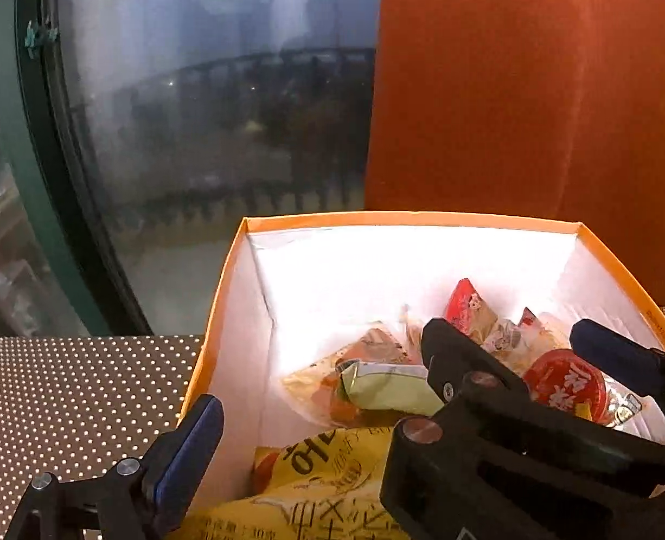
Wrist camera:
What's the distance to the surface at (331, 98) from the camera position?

0.382 m

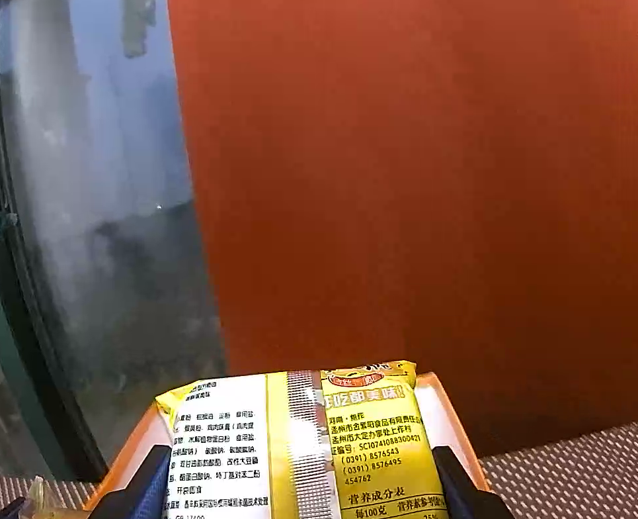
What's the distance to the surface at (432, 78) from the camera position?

0.355 m

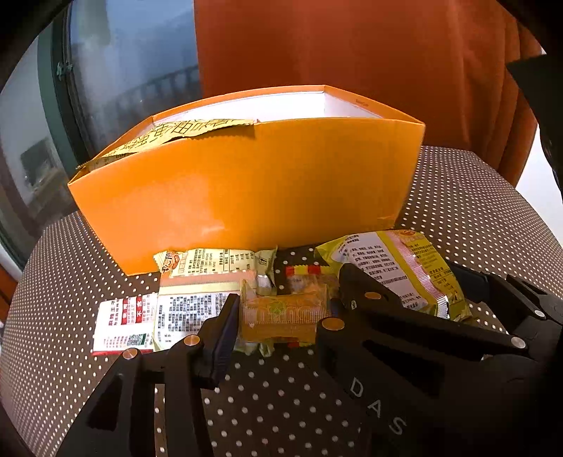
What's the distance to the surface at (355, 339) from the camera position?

0.064 m

